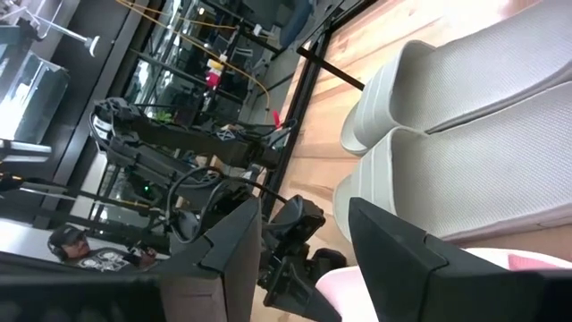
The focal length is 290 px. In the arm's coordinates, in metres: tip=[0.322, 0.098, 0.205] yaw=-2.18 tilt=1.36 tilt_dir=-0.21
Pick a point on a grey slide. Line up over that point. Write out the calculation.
Grey slide: at (443, 85)
Going straight down, the gripper lands at: (541, 281)
Gap right in the picture ≈ 0.015 m (measured parallel to the ground, though from here the point appears left of the landing spot)
Gap up in the picture ≈ 0.174 m
Picture right, in the arm's axes = (cos(yaw), sin(yaw)) = (cos(-2.18), sin(-2.18)) = (-0.572, -0.820)
Picture up, in the arm's axes = (-sin(yaw), cos(yaw)) = (0.820, -0.572)
Move = gap right × picture right + gap up × picture up = 0.015 × (-0.572, -0.820) + 0.174 × (0.820, -0.572) = (0.134, -0.112) m
Goal = tip + move = (0.322, 0.098) + (0.134, -0.112) = (0.456, -0.014) m
Distance to move = √(0.134² + (-0.112)²) = 0.175 m
Lined up to begin with (within 0.02 m)? 0.175 ≥ 0.02, so no
